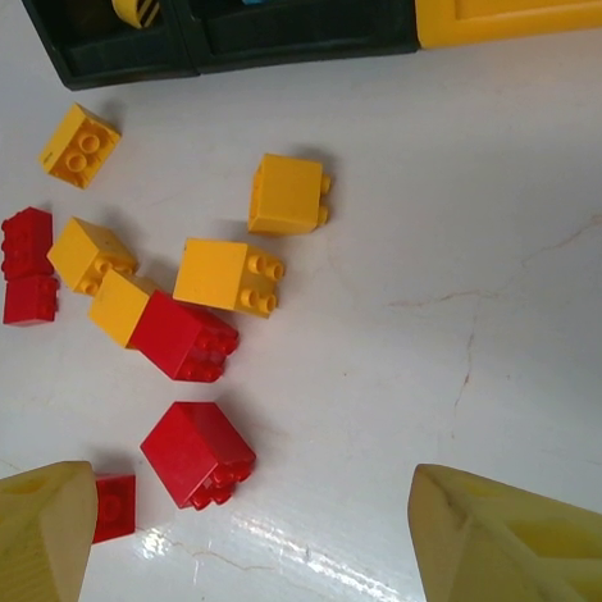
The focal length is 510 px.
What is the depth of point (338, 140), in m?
0.250
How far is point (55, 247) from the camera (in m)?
0.313
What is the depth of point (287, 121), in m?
0.270
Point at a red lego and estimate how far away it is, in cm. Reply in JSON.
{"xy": [197, 452], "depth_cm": 22.7}
